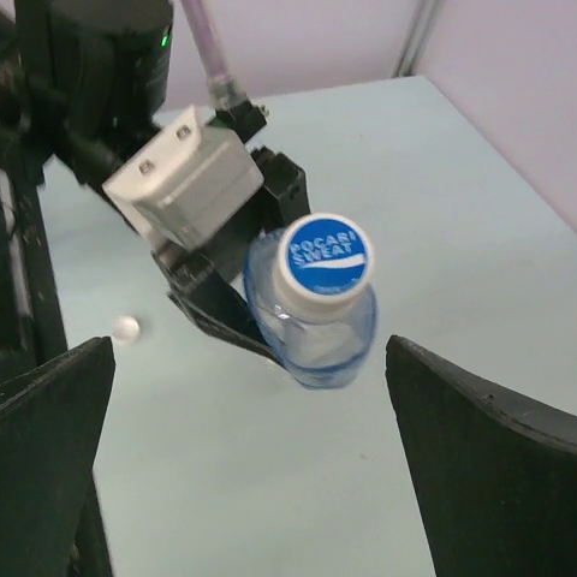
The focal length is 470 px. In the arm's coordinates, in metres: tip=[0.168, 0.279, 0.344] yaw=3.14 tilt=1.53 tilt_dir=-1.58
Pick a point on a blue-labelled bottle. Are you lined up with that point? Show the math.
Blue-labelled bottle: at (311, 301)
Spot straight below the gripper: (208, 533)
Offset right in the image: about 0.015 m
Offset up in the image: about 0.001 m
Image right, in the arm's axes = (cos(yaw), sin(yaw)) = (cos(3.14), sin(3.14)) = (-1.000, 0.002)
Image up, in the arm's axes = (-sin(yaw), cos(yaw)) = (-0.002, -1.000)
Move = offset right * image right + offset up * image up = 0.015 * (-1.000, 0.002) + 0.001 * (-0.002, -1.000) = (-0.015, -0.001) m
Target = tip + move = (0.168, 0.279) + (-0.015, -0.001) = (0.153, 0.278) m
Distance to move = sqrt((-0.015)^2 + (-0.001)^2) = 0.015 m
Lined up (within 0.02 m)? 0.015 < 0.02, so yes
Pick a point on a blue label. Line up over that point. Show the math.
Blue label: at (327, 257)
Spot straight below the gripper: (208, 533)
Offset right in the image: about 0.019 m
Offset up in the image: about 0.011 m
Image right, in the arm's axes = (cos(yaw), sin(yaw)) = (cos(3.14), sin(3.14)) = (-1.000, 0.002)
Image up, in the arm's axes = (-sin(yaw), cos(yaw)) = (-0.002, -1.000)
Move = offset right * image right + offset up * image up = 0.019 * (-1.000, 0.002) + 0.011 * (-0.002, -1.000) = (-0.019, -0.011) m
Target = tip + move = (0.168, 0.279) + (-0.019, -0.011) = (0.149, 0.268) m
Distance to move = sqrt((-0.019)^2 + (-0.011)^2) = 0.022 m
Lined up to begin with (within 0.02 m)? 0.022 >= 0.02, so no
